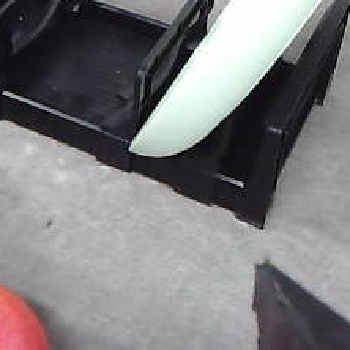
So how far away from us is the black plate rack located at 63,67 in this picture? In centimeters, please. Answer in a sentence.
The depth of the black plate rack located at 63,67 is 46.1 centimeters.
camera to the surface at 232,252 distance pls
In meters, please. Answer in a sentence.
Along the camera's viewing axis, the surface at 232,252 is 0.386 meters out.
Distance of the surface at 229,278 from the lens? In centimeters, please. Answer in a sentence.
The surface at 229,278 appears at a camera distance of 37.7 centimeters.
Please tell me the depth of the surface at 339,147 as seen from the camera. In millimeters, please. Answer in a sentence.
From the viewpoint of this photo, the surface at 339,147 is 433 millimeters away.
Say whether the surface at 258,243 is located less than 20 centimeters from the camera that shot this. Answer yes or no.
no
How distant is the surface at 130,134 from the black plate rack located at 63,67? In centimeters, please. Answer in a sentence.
The segment joining the black plate rack located at 63,67 and the surface at 130,134 has a length of 8.8 centimeters.
